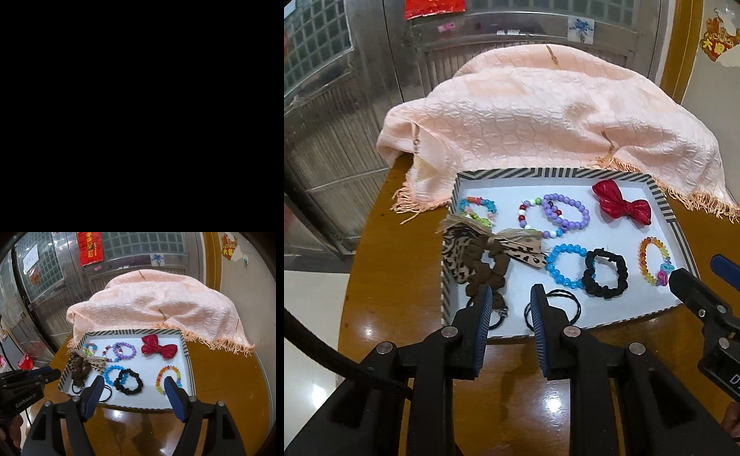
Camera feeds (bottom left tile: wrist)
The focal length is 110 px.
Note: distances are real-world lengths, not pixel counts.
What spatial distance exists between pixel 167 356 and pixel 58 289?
91.3 cm

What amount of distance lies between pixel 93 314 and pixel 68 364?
228mm

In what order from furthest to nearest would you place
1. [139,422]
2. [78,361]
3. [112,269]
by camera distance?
[112,269]
[78,361]
[139,422]

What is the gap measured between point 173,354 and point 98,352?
0.228m

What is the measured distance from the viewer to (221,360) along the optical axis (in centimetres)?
23.7

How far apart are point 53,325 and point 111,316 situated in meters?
0.959

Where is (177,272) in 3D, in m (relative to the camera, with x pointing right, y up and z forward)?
(0.256, 0.456, 0.462)

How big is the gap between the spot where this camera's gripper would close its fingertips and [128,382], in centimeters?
12.7

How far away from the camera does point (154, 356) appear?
28.9 centimetres

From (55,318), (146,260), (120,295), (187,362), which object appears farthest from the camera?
(55,318)

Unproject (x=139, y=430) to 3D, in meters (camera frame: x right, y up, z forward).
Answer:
(0.012, -0.164, 0.167)

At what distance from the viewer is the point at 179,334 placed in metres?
0.306

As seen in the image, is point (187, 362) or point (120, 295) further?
point (120, 295)

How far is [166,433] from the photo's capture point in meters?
0.154

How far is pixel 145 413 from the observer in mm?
192

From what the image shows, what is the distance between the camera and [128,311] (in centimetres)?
35.6

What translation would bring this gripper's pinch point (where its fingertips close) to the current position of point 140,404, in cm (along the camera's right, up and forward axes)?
(1.4, -8.2, 7.8)

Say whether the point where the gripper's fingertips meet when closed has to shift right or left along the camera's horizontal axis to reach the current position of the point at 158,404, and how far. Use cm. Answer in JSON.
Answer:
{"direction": "right", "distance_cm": 5.2}

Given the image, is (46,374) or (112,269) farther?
(112,269)

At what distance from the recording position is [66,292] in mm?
615

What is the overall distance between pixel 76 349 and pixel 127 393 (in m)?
0.192

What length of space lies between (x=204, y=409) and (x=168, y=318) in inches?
13.98

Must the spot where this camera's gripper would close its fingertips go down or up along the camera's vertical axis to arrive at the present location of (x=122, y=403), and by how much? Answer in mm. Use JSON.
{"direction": "down", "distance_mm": 84}

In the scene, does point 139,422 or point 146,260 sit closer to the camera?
point 139,422

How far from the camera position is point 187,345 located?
0.986ft

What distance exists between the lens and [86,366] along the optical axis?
27.2 cm

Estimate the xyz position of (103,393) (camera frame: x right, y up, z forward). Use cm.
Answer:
(-7.2, -10.7, 23.5)
